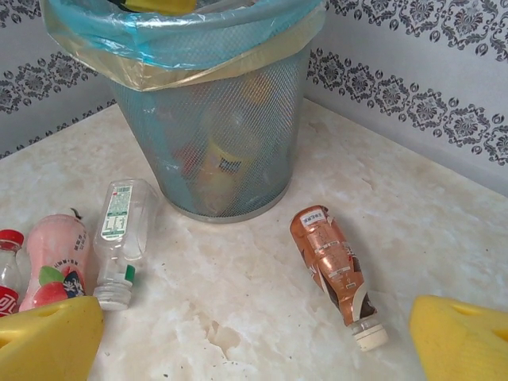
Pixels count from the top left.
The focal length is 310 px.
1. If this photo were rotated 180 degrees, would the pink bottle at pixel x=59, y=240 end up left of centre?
no
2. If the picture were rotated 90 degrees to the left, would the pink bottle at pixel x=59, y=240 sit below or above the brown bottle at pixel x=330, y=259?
below
